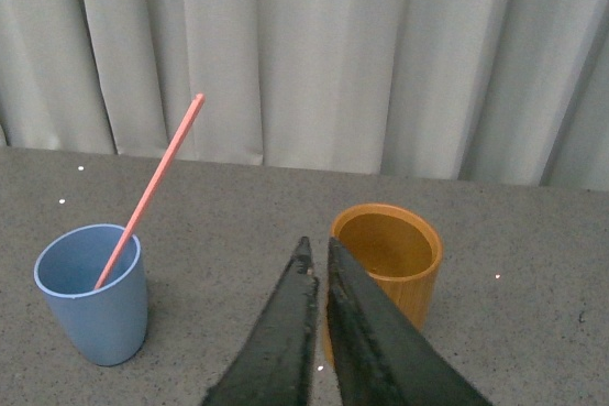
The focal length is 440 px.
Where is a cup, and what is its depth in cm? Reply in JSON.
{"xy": [93, 310], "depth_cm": 32.3}
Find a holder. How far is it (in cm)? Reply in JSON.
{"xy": [387, 260], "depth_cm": 37.4}
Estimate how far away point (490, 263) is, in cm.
47.4
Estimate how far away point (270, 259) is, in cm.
48.2
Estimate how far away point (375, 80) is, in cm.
55.9
